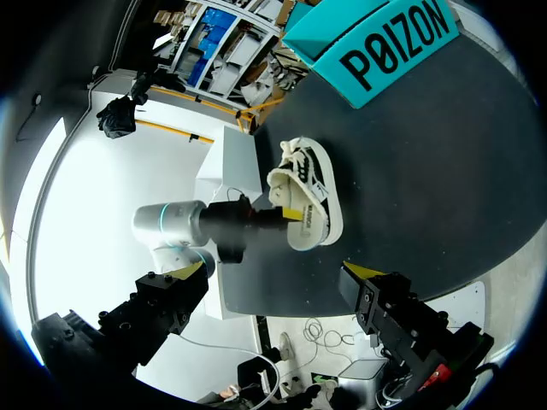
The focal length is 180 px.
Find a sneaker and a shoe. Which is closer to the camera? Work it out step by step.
Sneaker: pixel (302, 185), depth: about 31.3 cm
Shoe: pixel (285, 349), depth: about 127.2 cm
Compare the depths: 31.3 < 127.2
Answer: sneaker
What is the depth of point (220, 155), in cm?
72.3
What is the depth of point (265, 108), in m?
2.191
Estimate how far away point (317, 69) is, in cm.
24.5
